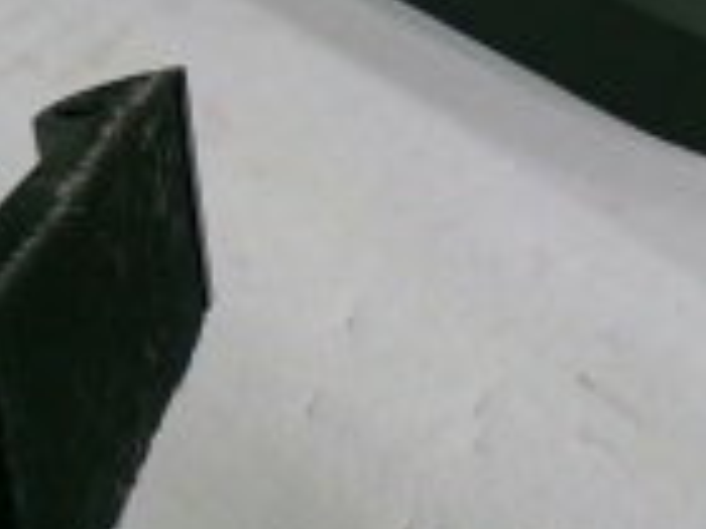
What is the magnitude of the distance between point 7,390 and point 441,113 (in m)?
0.165

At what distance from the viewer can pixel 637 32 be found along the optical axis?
217 mm

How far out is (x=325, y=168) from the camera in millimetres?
222

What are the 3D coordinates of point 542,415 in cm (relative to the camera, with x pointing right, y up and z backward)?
(3.3, -2.6, -18.9)

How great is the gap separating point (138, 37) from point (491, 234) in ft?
0.296

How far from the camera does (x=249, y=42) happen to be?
0.244 metres

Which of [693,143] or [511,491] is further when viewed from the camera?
[693,143]

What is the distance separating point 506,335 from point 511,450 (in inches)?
0.93

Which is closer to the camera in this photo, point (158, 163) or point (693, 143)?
point (158, 163)

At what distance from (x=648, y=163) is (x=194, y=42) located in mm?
102

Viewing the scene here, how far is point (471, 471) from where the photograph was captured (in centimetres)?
18.3

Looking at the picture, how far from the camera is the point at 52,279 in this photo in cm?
8.7

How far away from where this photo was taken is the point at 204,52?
9.50 inches

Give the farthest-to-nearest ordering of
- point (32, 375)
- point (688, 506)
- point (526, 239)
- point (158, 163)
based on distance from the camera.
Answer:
1. point (526, 239)
2. point (688, 506)
3. point (158, 163)
4. point (32, 375)

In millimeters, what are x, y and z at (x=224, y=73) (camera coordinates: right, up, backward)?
(-27, 41, -238)

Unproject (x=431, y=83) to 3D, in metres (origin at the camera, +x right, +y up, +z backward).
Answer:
(0.018, 0.040, -0.240)

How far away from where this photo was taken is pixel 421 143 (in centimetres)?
22.8

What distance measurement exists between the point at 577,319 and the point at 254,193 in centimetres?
6.7

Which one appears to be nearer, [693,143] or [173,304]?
[173,304]

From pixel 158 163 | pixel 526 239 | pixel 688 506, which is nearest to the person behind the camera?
pixel 158 163

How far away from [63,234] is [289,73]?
0.157 m

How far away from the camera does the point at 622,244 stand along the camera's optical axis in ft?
0.702

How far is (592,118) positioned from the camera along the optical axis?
23.6 cm
